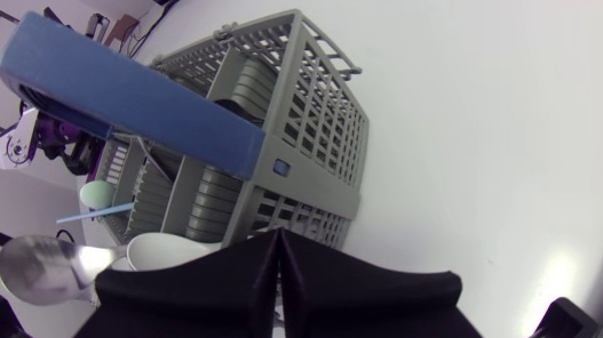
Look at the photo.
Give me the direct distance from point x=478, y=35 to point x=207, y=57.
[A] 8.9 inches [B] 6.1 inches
A
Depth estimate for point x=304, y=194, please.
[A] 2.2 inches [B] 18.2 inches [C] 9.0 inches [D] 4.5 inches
D
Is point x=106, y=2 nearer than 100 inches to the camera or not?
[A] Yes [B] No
A
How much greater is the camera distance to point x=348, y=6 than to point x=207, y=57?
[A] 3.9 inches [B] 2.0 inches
A
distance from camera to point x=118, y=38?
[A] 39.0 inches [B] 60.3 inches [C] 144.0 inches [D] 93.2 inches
B
